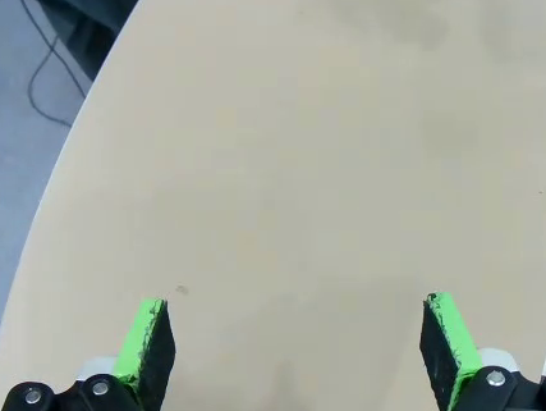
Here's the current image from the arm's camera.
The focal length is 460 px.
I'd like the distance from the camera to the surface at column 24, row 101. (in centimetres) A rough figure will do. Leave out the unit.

134

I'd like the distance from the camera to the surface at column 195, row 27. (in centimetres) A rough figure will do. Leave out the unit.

53

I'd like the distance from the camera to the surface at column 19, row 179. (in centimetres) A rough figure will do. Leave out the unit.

129

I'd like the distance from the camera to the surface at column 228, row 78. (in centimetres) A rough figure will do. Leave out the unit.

51

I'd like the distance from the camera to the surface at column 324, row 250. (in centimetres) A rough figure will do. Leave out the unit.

47

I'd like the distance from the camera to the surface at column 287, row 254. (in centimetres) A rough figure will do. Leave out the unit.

47

